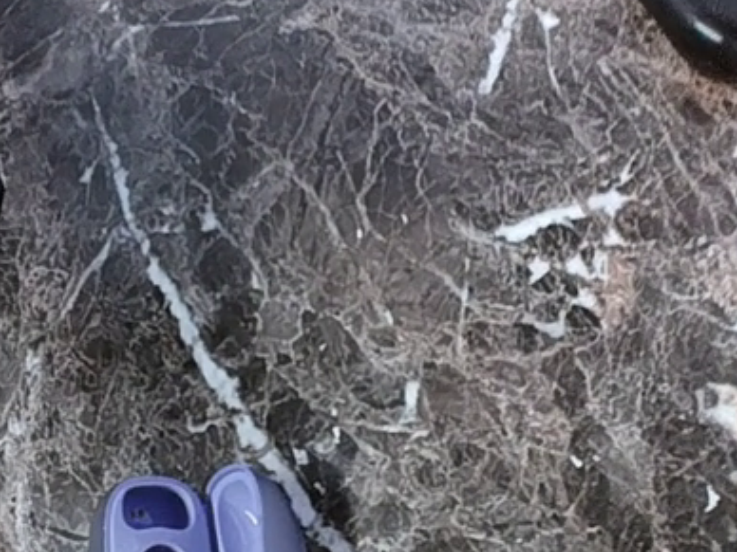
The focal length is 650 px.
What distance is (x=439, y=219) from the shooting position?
0.191 m

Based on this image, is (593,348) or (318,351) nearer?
(593,348)

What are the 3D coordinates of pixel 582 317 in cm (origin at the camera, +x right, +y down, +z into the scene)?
(5.6, 1.1, 16.5)

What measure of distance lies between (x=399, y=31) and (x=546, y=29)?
5.4 centimetres

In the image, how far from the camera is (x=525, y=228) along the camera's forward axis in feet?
0.595

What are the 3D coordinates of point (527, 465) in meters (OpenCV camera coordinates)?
(0.039, 0.046, 0.152)

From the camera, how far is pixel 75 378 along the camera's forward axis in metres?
0.200

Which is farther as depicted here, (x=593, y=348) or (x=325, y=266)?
(x=325, y=266)

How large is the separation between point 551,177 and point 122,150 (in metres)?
0.165

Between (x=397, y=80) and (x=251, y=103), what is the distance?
0.185 feet

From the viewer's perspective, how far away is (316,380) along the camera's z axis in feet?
0.583

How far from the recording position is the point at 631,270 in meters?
0.167

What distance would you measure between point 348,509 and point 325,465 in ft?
0.045

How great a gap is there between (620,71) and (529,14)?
42 millimetres

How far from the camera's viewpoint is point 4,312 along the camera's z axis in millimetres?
224

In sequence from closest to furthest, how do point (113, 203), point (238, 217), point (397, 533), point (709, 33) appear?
point (397, 533) → point (709, 33) → point (238, 217) → point (113, 203)

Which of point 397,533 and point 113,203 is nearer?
point 397,533

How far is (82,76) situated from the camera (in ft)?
0.926

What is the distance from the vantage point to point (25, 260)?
234mm

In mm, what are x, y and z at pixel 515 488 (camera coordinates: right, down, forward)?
(37, 51, 150)

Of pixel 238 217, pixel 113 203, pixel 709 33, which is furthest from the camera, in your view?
pixel 113 203

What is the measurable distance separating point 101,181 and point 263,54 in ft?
0.271

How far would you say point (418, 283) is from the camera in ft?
0.600
